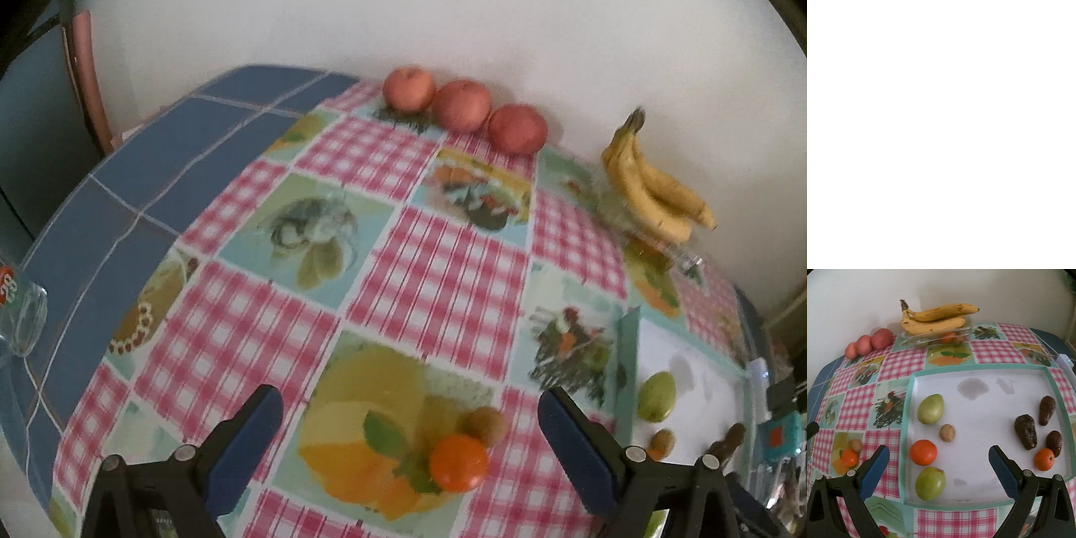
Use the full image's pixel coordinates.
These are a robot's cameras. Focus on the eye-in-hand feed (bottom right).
**Question:** Distance between pixel (969,398) and the tray located at (906,434) please
(Unit: meters)
**Answer:** 0.126

**Question:** What's the camera's distance to pixel (995,319), in meters?
**Answer:** 0.359

**Question:** I'd like the distance from the camera to pixel (934,380). (Unit: meters)
**Answer:** 0.255

